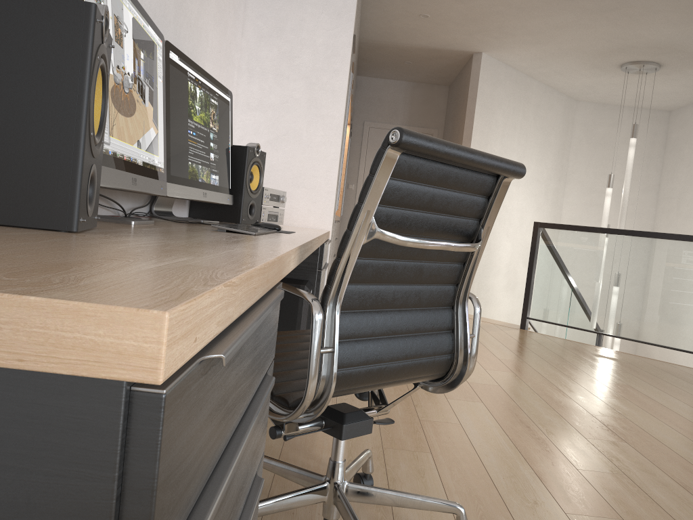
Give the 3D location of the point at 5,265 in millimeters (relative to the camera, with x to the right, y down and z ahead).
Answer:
(-253, 4, 446)

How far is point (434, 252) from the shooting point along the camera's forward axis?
4.51 feet

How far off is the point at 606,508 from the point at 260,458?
146 cm

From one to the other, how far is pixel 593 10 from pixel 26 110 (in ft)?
16.3

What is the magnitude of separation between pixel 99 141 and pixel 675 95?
24.9 ft

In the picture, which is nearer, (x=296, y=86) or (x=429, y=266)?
(x=429, y=266)

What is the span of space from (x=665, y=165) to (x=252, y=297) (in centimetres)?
838

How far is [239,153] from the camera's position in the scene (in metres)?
2.52

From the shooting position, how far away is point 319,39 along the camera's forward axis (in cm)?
327

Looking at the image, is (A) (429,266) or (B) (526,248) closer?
(A) (429,266)

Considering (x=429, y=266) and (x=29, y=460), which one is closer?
(x=29, y=460)

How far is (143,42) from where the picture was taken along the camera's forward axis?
4.93 ft

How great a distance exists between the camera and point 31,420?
0.34 m

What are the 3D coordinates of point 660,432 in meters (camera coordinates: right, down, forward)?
(1.46, 0.80, 2.78)

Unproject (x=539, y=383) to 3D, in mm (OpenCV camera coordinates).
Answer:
(1121, 719, 3493)

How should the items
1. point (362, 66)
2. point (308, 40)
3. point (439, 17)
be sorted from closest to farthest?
point (308, 40), point (439, 17), point (362, 66)

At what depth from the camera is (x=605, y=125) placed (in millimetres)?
7821

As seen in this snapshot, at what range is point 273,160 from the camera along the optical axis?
3.31 m

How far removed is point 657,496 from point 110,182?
1990mm

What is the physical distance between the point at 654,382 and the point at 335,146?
2.57 meters

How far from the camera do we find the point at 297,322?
2.51m

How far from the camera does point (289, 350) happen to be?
1558 millimetres

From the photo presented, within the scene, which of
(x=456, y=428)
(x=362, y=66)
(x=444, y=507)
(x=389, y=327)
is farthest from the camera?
(x=362, y=66)
